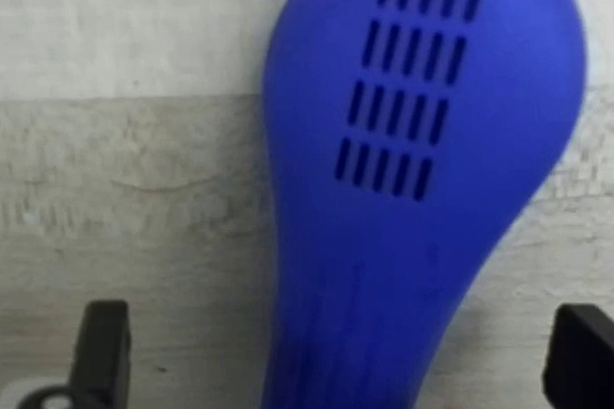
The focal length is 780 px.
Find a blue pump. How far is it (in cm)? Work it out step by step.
Position in the image: (429, 53)
Endpoints: (272, 180), (535, 189)
Span in pixels = √((535 - 272)² + (189 - 180)²) = 263 px
Real span ≈ 4.6 cm
Depth = focal length · real span / span in pixels = 780 · 4.6 / 263 = 13.6 cm
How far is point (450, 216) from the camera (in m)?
0.14
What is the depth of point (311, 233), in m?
0.14
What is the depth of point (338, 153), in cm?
13.7
